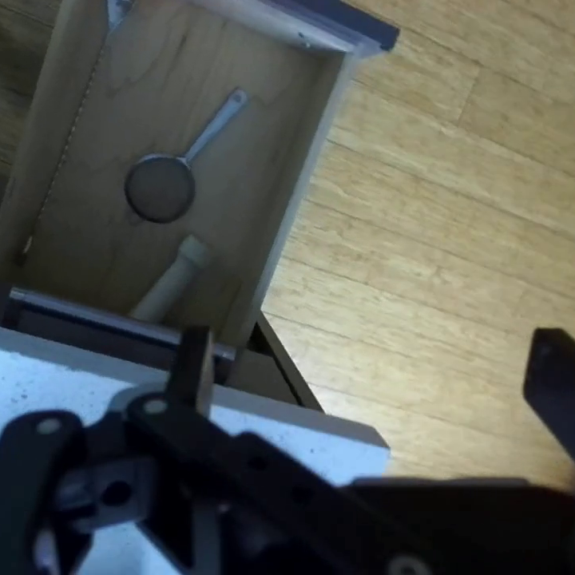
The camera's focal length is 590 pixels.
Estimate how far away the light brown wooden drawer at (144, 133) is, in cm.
58.0
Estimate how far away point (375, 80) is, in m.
1.460
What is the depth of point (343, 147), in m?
1.488
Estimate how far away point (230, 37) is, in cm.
64.5
